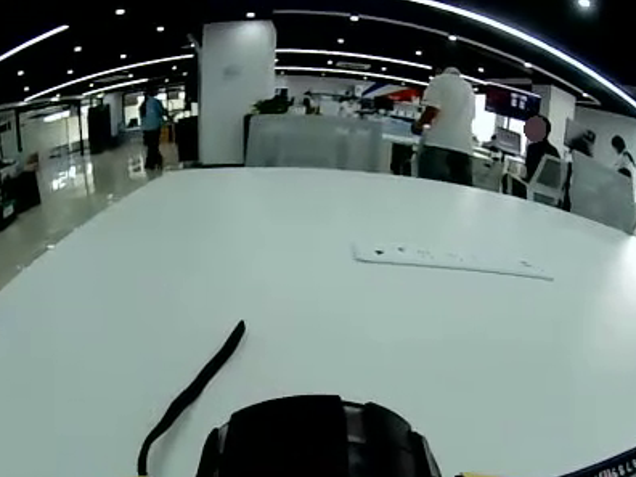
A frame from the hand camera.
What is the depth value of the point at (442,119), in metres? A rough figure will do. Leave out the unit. 2.82
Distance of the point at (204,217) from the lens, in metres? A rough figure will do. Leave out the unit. 0.51
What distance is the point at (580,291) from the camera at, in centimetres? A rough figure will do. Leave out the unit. 38
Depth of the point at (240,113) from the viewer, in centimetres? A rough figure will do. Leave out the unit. 523
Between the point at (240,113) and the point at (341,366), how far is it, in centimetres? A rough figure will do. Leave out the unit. 561
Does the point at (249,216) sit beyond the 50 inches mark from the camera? no
